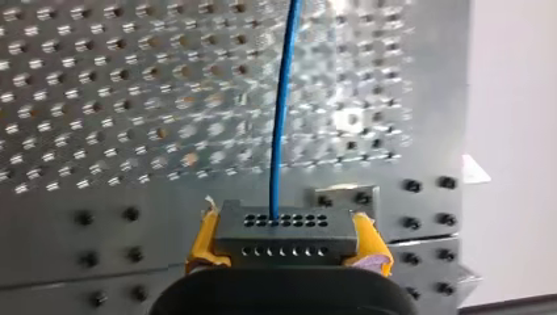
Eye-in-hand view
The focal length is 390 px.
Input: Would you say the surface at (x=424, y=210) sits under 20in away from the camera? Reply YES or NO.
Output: YES.
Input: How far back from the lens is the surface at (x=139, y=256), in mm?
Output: 286
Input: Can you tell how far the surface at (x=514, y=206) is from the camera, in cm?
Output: 36.6
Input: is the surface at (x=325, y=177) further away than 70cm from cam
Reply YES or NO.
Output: NO.
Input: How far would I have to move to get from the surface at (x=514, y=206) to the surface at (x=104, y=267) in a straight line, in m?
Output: 0.353
